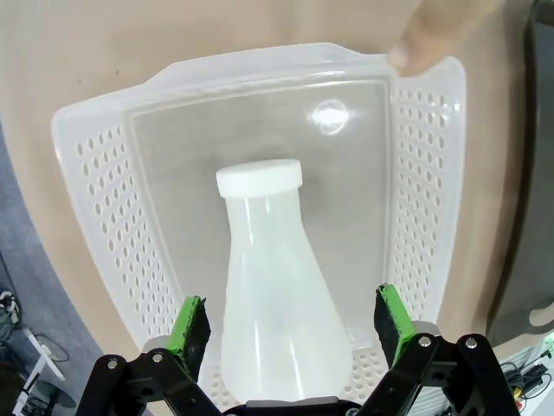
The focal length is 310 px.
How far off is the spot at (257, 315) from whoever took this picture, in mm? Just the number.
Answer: 191
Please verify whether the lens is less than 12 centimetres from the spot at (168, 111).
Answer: nope
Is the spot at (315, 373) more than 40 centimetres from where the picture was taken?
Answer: nope
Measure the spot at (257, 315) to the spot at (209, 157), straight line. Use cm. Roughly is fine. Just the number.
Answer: 11
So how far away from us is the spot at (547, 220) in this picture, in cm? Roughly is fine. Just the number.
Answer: 26
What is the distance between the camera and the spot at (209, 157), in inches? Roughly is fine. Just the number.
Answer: 8
